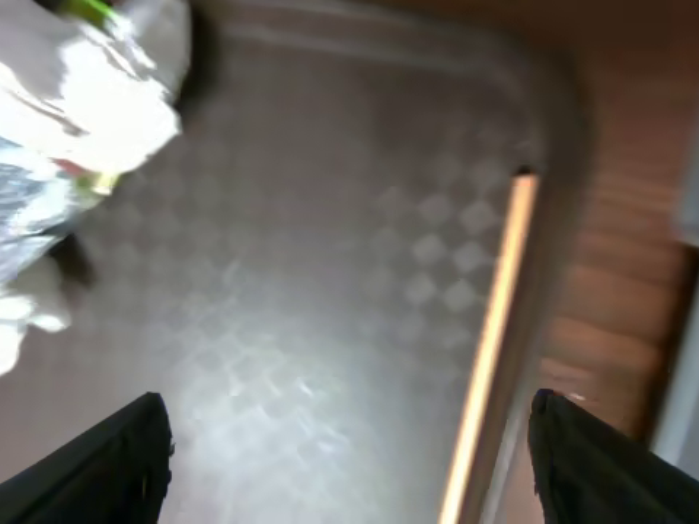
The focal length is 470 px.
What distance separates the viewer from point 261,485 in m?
0.234

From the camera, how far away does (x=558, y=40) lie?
18.6cm

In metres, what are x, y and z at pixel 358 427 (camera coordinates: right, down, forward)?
(0.004, 0.078, 0.224)

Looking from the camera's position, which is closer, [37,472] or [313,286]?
[37,472]

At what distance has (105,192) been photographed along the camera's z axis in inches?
8.29

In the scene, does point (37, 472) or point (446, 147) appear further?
point (446, 147)

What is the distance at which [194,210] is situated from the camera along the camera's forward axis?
0.209m

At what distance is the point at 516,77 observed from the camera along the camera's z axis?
0.621 ft

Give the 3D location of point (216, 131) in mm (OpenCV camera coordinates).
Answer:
(-57, -56, 202)

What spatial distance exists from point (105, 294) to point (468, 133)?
7.07 inches

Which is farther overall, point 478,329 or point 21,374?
point 21,374

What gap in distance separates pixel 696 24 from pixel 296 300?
0.635 feet

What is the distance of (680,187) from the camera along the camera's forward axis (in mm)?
194

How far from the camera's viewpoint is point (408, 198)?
20.2cm

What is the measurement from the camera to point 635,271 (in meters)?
0.201

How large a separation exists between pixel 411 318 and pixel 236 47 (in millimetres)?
138

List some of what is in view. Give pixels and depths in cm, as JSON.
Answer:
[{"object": "chopstick", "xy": [490, 320], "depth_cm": 21.0}]

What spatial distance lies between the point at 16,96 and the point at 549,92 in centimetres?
19.7
